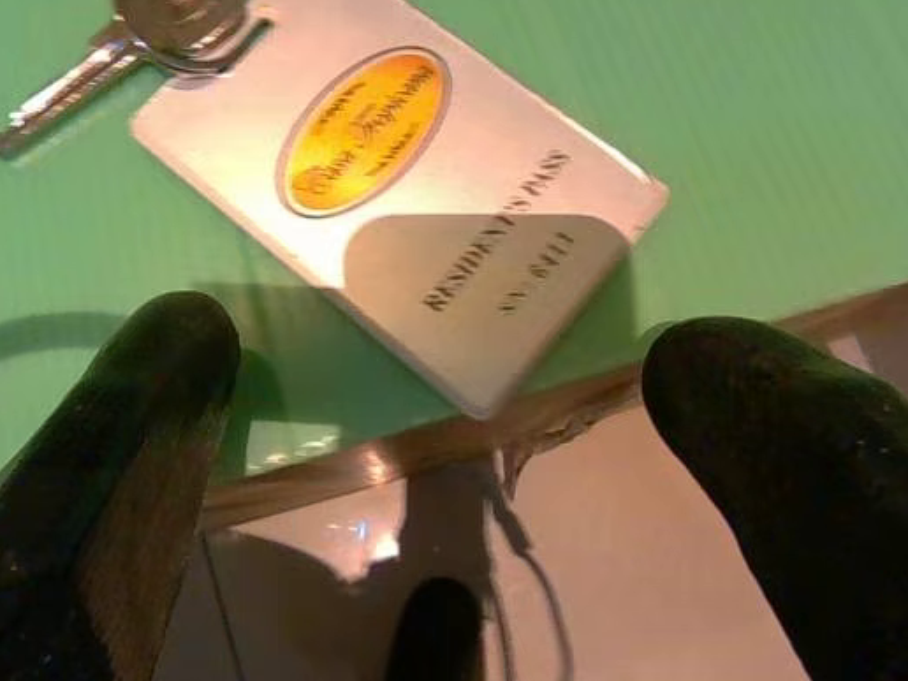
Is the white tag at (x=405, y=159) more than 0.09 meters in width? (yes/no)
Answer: no
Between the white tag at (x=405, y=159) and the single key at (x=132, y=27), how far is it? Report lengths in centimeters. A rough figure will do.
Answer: ~6 centimeters
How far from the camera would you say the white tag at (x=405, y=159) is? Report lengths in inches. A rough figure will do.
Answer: ~5 inches
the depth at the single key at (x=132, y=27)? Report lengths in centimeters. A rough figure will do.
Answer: ~13 centimeters
